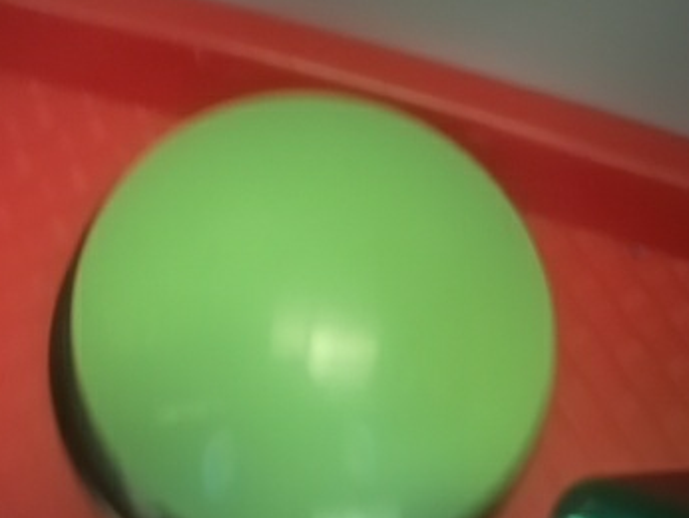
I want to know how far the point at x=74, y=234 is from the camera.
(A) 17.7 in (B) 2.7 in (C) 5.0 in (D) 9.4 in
C
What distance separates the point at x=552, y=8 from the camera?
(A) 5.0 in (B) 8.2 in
A
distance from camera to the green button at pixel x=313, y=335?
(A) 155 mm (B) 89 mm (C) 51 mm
B
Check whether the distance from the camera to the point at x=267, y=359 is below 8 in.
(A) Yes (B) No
A
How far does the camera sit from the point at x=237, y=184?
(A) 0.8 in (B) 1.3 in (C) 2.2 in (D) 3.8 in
D
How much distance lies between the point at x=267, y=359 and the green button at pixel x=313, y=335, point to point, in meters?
0.007 m
